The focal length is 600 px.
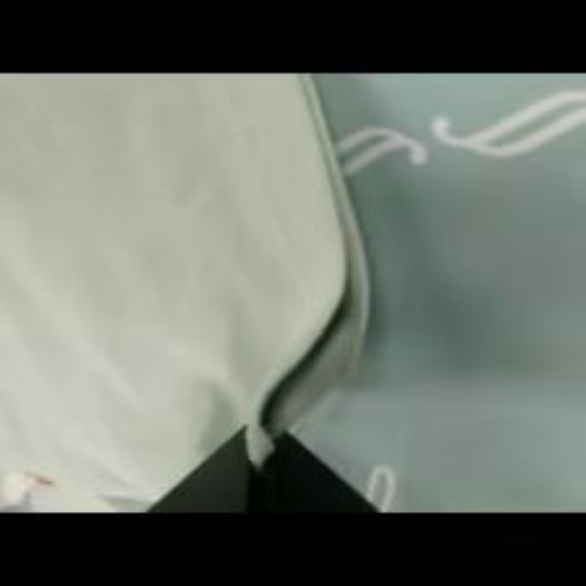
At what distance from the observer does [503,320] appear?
131 millimetres

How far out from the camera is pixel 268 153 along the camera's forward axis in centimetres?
13.8

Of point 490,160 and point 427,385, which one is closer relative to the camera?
point 490,160

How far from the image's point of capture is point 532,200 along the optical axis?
11.4cm

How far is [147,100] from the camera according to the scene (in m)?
0.14

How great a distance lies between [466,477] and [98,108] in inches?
5.38

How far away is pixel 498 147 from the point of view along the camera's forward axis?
11.2 centimetres

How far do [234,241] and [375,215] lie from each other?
0.132 feet

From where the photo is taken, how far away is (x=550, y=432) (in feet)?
0.46

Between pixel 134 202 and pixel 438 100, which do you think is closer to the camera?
pixel 438 100

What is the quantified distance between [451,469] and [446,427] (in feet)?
0.05

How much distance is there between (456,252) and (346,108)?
38mm

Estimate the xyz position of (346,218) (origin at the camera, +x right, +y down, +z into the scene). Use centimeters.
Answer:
(2.1, -2.5, 13.6)

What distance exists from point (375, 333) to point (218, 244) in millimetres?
47

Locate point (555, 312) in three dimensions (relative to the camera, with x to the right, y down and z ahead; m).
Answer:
(0.062, -0.003, 0.124)

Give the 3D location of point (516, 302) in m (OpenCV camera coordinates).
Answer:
(0.056, -0.005, 0.127)

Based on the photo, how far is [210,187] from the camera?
0.495ft

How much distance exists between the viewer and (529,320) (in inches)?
5.04

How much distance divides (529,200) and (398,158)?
0.086 ft

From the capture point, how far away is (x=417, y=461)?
6.54 inches

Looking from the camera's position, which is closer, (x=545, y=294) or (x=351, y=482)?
(x=545, y=294)
